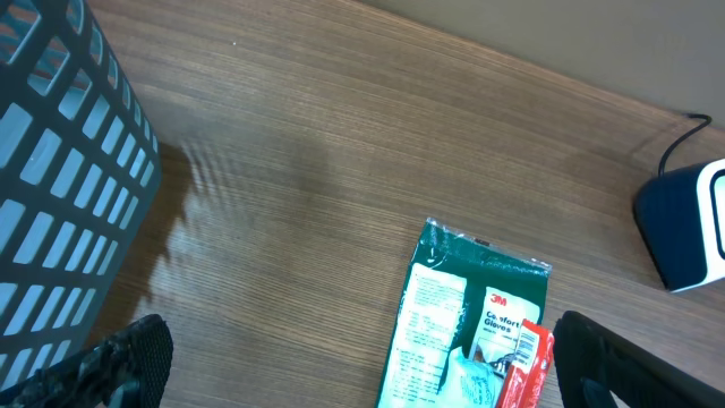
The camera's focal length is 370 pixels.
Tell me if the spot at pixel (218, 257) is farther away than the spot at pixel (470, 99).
Nope

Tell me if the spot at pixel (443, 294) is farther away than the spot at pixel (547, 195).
Nope

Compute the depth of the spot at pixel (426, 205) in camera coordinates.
37.7 cm

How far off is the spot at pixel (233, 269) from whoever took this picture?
33.2 cm

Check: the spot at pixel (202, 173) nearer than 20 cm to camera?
Nope

